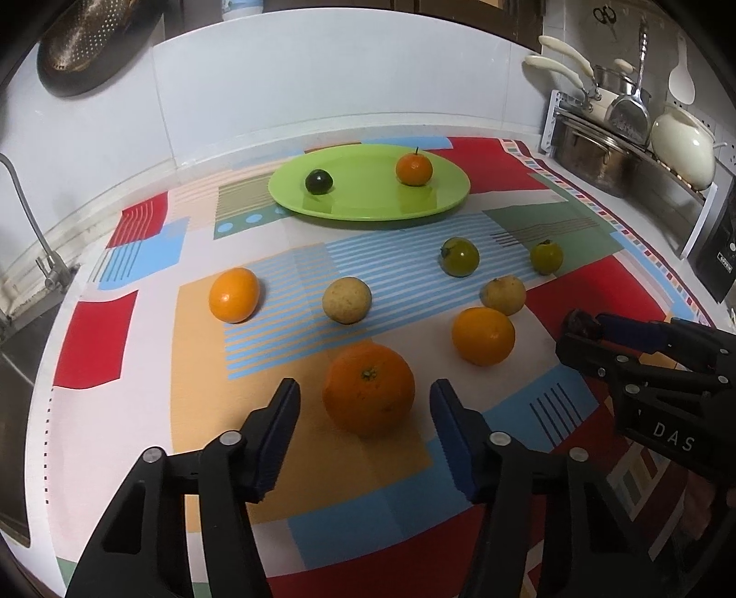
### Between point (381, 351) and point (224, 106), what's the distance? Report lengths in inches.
15.2

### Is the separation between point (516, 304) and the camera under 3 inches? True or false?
false

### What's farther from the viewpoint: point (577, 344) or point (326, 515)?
point (577, 344)

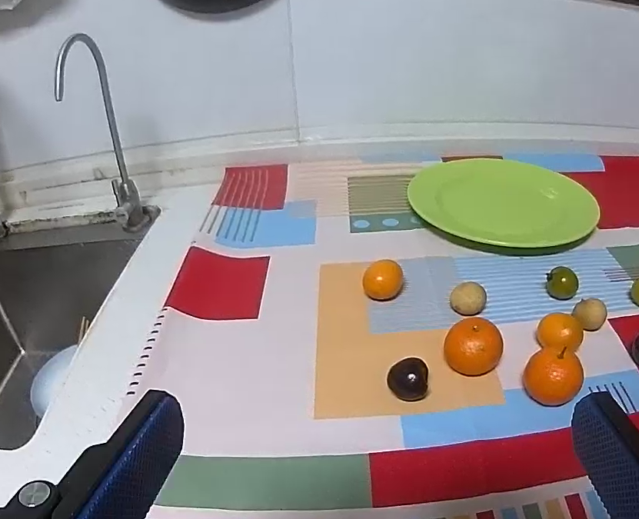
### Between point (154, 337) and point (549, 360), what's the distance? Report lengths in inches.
11.3

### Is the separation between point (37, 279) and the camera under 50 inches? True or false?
true

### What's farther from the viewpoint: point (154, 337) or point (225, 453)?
point (154, 337)

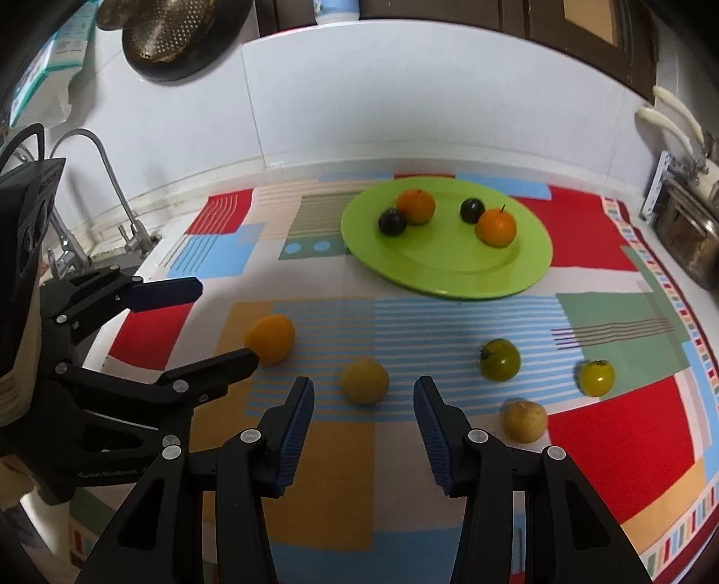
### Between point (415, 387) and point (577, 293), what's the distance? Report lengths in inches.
8.3

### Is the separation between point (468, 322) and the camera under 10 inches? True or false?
true

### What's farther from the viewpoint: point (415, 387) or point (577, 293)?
point (577, 293)

